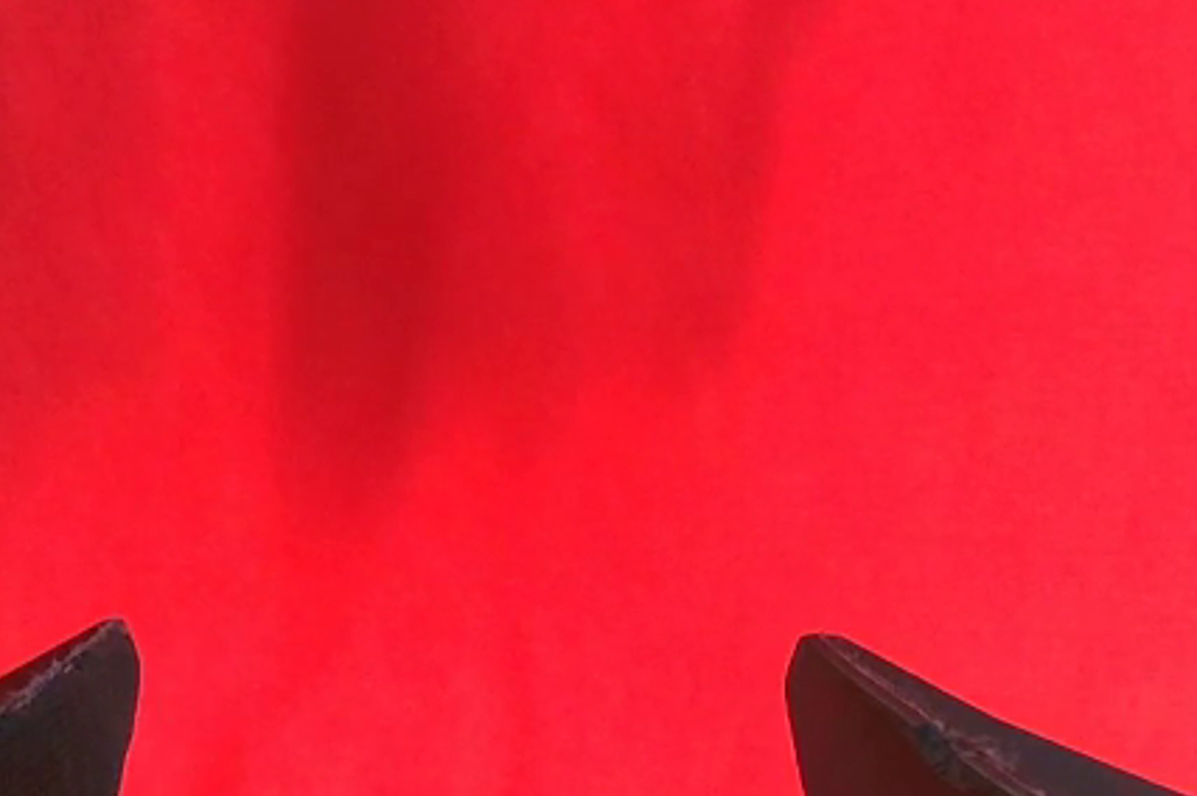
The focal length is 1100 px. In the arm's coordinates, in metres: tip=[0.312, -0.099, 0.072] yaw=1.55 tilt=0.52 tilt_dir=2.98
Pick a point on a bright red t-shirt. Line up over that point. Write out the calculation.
Bright red t-shirt: at (489, 290)
Going straight down, the gripper lands at: (448, 512)
Offset right in the image: about 0.007 m
Offset up in the image: about 0.040 m
Image right, in the arm's axes = (cos(yaw), sin(yaw)) = (cos(1.55), sin(1.55)) = (0.021, 1.000)
Image up, in the arm's axes = (-sin(yaw), cos(yaw)) = (-1.000, 0.021)
Move = offset right * image right + offset up * image up = 0.007 * (0.021, 1.000) + 0.040 * (-1.000, 0.021) = (-0.040, 0.008) m
Goal = tip + move = (0.312, -0.099) + (-0.040, 0.008) = (0.272, -0.091) m
Distance to move = sqrt((-0.040)^2 + 0.008^2) = 0.041 m
Lined up before the move (within 0.02 m)? 0.041 >= 0.02, so no
